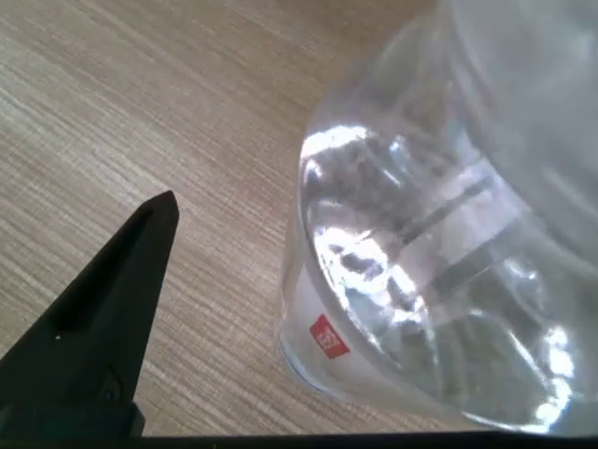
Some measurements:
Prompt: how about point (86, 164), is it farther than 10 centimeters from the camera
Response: yes

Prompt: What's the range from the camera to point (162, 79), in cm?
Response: 22.4

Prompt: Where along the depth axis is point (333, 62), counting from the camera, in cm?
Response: 23.3

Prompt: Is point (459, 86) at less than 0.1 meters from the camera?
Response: no

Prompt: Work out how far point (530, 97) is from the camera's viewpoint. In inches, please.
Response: 9.7

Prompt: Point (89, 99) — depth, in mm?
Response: 218

